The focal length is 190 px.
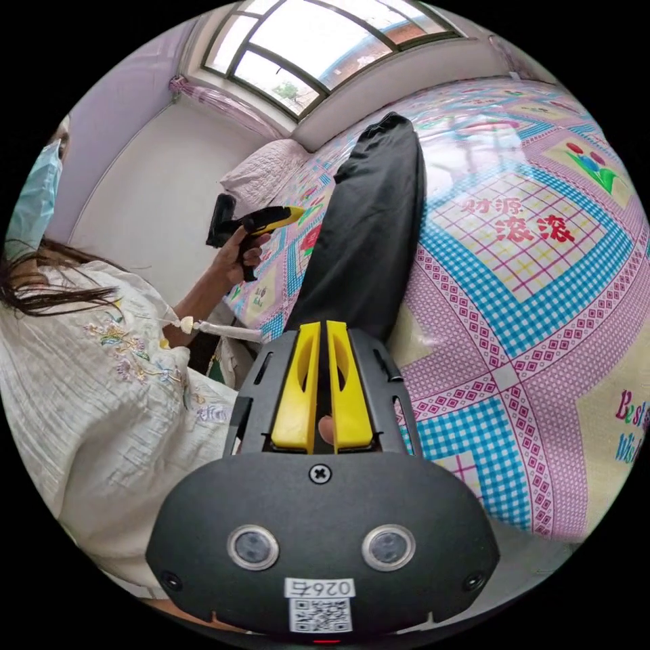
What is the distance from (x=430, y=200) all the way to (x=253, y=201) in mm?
1827

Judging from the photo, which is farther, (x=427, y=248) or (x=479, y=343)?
(x=427, y=248)

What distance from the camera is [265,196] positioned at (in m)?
1.500

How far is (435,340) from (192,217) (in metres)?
2.430

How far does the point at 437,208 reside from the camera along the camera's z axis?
0.220 meters

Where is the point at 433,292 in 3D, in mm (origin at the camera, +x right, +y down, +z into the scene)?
(124, -45, 193)

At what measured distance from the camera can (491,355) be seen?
0.130 meters

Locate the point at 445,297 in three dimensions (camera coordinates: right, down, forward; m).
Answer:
(0.131, -0.037, 0.180)

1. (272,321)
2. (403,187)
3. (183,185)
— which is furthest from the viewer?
(183,185)

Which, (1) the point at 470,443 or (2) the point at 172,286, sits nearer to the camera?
(1) the point at 470,443

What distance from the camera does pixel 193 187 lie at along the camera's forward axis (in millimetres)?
1428

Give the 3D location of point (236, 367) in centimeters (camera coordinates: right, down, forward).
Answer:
(-77.8, 31.5, 158.5)

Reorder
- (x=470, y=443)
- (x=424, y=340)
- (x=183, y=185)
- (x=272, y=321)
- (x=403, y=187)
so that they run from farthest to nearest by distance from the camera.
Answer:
(x=183, y=185) → (x=272, y=321) → (x=403, y=187) → (x=424, y=340) → (x=470, y=443)

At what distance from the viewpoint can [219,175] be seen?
1501 millimetres

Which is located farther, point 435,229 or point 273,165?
point 273,165

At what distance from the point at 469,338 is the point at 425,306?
0.205 ft

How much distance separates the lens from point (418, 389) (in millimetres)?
174

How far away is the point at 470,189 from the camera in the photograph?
18.2 cm

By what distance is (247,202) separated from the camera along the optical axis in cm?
149.6

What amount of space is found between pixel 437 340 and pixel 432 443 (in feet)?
0.331

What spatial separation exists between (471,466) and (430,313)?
0.156 meters

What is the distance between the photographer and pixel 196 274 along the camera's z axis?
1830 mm

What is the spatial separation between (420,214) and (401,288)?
0.136 m
